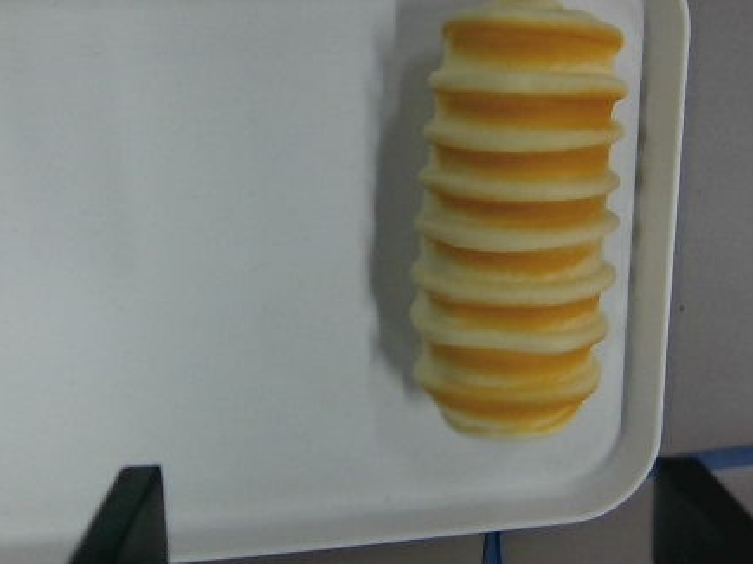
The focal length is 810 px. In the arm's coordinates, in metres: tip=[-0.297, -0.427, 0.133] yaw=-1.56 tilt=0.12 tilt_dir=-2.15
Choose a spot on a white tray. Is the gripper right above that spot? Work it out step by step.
White tray: pixel (104, 185)
Spot straight below the gripper: (339, 283)
Error right in the image ≈ -0.081 m
Error up in the image ≈ 0.040 m
Image right, in the arm's axes = (cos(yaw), sin(yaw)) = (cos(-1.56), sin(-1.56)) = (0.011, -1.000)
Image up, in the arm's axes = (-sin(yaw), cos(yaw)) = (1.000, 0.011)
Move = error right · image right + error up · image up = -0.081 · (0.011, -1.000) + 0.040 · (1.000, 0.011) = (0.039, 0.081) m
Goal = tip + move = (-0.297, -0.427) + (0.039, 0.081) = (-0.258, -0.346) m
Distance to move = √(0.039² + 0.081²) = 0.090 m
Lined up (within 0.02 m)? 0.090 ≥ 0.02, so no
